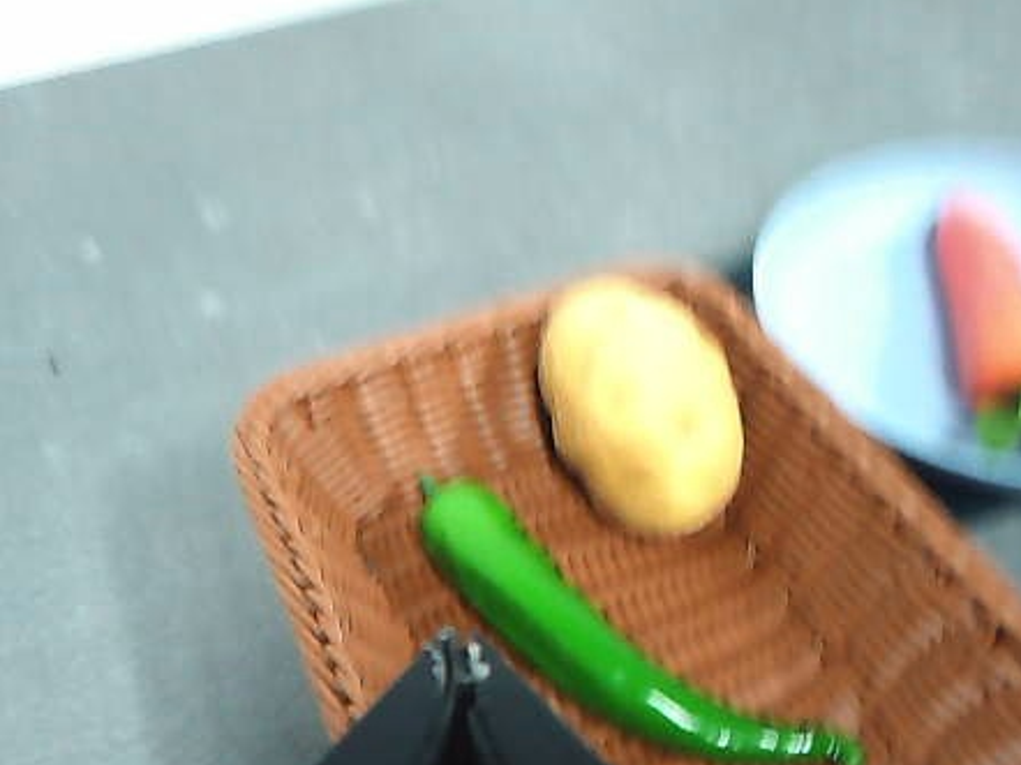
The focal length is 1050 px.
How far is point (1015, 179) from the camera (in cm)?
51.7
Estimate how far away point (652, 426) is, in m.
0.350
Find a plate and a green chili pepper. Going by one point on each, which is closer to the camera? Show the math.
Plate: pixel (848, 301), depth ~ 47.9 cm
Green chili pepper: pixel (479, 544), depth ~ 35.3 cm
Compare the depths: 35.3 < 47.9
Closer: green chili pepper
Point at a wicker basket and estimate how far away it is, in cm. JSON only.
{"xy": [835, 602], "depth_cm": 34.9}
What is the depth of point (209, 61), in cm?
67.3
